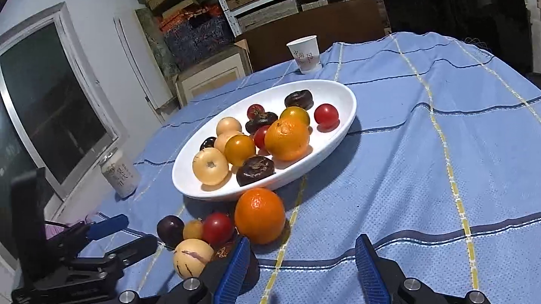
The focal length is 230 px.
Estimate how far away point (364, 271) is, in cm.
10.3
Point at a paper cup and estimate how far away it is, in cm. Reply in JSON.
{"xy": [305, 48], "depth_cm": 46.8}
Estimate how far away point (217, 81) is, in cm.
138.0
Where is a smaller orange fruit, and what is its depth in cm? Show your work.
Position in the image: (258, 210)
Edge pixels: (259, 188), (259, 243)
Size in the image = 243 - 188 = 55 px
True size: about 4.4 cm
Depth = focal length * true size / size in the image = 230 * 4.4 / 55 = 18.4 cm
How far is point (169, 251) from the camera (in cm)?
22.2
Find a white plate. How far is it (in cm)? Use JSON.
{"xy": [325, 91], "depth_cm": 32.6}
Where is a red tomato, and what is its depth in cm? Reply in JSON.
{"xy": [219, 227], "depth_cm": 19.6}
